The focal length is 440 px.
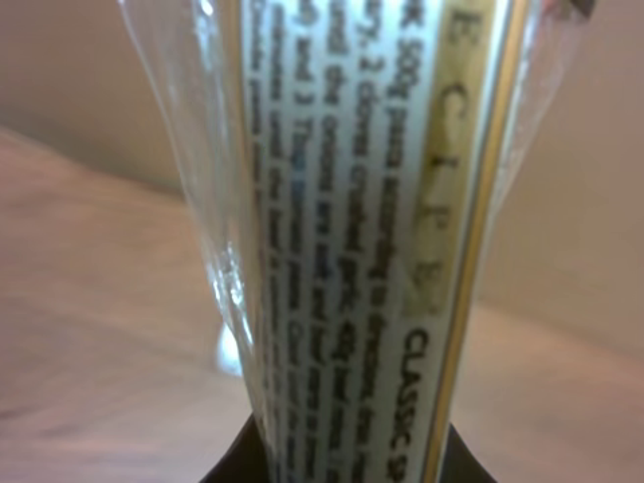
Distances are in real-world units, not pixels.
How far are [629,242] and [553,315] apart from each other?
0.550 ft

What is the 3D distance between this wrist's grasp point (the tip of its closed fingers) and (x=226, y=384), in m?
0.365

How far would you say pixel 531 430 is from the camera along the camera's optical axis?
44.6cm

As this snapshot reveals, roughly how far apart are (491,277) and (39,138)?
0.552 meters

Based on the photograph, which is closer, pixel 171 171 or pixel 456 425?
pixel 456 425

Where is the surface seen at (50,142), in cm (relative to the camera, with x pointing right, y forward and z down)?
(-32.0, 53.0, -11.7)

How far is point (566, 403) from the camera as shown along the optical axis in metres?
0.466

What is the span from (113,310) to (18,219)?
15.5 centimetres

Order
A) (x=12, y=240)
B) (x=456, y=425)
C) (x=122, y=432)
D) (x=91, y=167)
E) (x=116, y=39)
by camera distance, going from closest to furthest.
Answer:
(x=116, y=39), (x=122, y=432), (x=456, y=425), (x=12, y=240), (x=91, y=167)

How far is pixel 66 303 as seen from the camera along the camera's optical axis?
449mm

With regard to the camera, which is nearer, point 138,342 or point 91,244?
point 138,342

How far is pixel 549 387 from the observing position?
0.472 m

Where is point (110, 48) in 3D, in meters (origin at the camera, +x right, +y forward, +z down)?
(-0.178, 0.376, -0.163)

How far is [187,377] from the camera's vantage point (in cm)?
42.9

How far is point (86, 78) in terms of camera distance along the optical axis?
0.416m

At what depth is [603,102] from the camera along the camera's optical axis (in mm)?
277

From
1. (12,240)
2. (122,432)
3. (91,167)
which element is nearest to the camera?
(122,432)

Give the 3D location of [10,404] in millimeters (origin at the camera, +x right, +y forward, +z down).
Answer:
(-274, 398, 144)

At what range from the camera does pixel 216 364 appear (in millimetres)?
439

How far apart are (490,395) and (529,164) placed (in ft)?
0.849

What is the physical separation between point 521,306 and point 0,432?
54.1 cm

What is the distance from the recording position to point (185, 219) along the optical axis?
0.516 meters

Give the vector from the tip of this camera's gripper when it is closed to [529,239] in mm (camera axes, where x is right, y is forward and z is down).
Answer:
(198, 319, -36)

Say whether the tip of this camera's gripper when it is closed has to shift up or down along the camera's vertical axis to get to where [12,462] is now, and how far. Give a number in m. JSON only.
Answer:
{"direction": "down", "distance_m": 0.150}

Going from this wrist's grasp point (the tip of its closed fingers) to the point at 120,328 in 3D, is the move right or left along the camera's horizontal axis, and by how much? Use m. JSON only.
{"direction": "left", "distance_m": 0.205}

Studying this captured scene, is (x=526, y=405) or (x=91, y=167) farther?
(x=91, y=167)

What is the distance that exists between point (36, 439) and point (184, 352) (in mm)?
136
